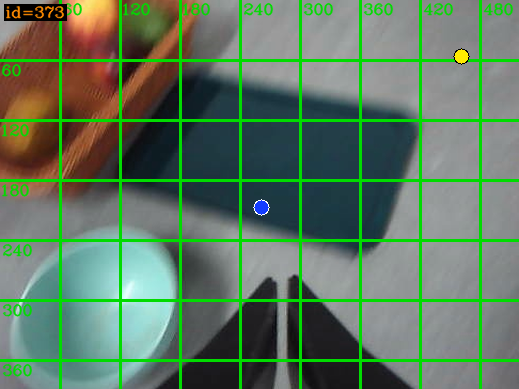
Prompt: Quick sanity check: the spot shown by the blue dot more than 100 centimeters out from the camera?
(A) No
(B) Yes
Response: (A)

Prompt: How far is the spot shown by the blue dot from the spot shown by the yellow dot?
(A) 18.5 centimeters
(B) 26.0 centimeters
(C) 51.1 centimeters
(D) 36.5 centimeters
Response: (B)

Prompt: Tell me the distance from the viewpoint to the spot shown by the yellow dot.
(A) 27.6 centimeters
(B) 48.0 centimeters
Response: (B)

